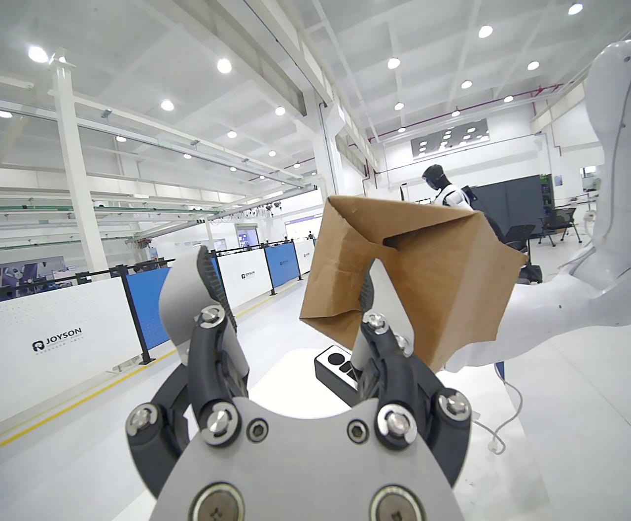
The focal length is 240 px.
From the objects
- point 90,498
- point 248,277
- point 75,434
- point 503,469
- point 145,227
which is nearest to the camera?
point 503,469

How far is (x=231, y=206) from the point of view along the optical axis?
7198mm

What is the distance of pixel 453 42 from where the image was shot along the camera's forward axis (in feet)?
14.174

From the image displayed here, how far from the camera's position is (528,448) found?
32.4 cm

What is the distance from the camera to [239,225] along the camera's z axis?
730.2 cm

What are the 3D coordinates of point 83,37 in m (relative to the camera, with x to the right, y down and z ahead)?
(-3.414, -3.498, 3.088)

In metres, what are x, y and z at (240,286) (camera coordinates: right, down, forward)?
(-1.154, 0.353, 4.107)

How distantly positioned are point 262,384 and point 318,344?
174.7cm

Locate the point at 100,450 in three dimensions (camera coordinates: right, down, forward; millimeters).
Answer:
(-1253, 1112, 1295)

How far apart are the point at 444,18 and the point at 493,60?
1932mm

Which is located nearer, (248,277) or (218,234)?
(248,277)

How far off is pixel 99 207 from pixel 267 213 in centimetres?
433.9

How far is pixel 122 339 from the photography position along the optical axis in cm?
236.3

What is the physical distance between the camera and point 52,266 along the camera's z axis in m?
6.052

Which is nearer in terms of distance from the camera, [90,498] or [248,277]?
[90,498]

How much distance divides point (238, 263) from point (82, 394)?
261.7cm

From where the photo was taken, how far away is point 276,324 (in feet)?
10.185

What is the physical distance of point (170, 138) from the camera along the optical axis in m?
4.668

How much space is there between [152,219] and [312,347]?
20.989 feet

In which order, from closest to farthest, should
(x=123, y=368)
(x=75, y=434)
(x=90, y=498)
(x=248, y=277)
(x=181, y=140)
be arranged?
1. (x=90, y=498)
2. (x=75, y=434)
3. (x=123, y=368)
4. (x=248, y=277)
5. (x=181, y=140)

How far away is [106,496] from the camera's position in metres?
0.991

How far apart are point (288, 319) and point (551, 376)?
2585 mm

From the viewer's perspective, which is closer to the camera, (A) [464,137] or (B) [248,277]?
(B) [248,277]
